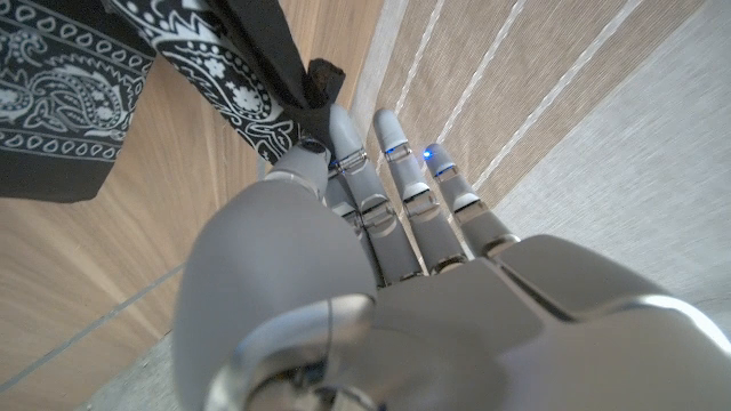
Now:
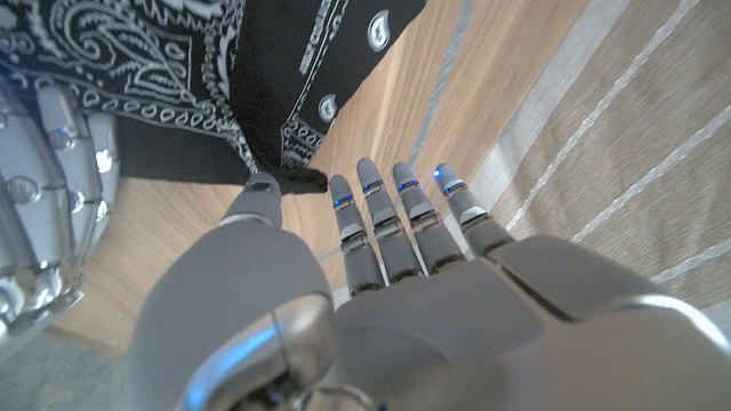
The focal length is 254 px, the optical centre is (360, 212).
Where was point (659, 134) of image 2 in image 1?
[437, 110]
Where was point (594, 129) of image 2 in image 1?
[404, 108]
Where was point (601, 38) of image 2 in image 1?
[394, 36]
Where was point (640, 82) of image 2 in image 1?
[421, 73]
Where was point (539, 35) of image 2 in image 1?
[348, 33]
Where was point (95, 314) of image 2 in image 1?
out of view
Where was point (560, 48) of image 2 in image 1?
[371, 42]
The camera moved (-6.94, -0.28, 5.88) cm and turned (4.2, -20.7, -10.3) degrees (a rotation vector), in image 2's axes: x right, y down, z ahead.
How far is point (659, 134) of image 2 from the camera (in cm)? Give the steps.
Same point in image 1: (437, 110)
Lens distortion: small, but non-square pixels can throw off triangulation
Depth by eye ≈ 34.0 cm
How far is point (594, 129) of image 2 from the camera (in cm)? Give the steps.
Same point in image 1: (404, 108)
Lens distortion: small, but non-square pixels can throw off triangulation
Depth by eye ≈ 39.6 cm
